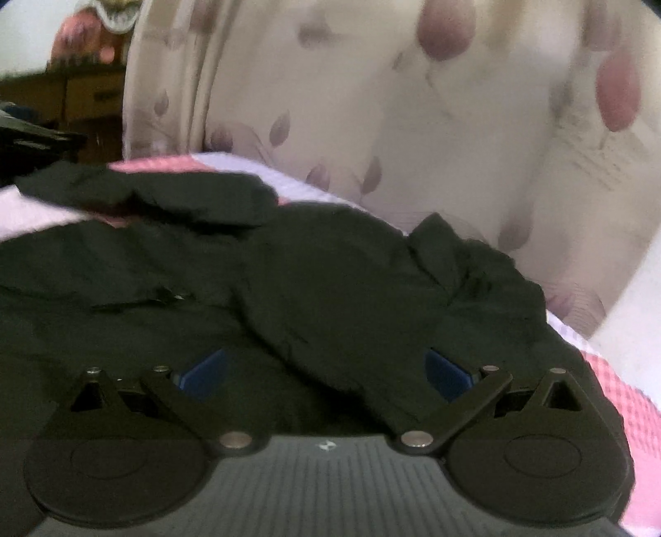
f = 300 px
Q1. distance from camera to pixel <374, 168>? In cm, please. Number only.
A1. 46.8

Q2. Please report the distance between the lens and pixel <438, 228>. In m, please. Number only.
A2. 0.374

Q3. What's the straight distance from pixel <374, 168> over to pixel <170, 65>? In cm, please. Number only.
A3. 60.0

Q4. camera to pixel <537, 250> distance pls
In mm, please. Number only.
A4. 361

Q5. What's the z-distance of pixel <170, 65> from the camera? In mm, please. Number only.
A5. 567

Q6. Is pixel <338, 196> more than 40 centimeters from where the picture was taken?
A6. yes

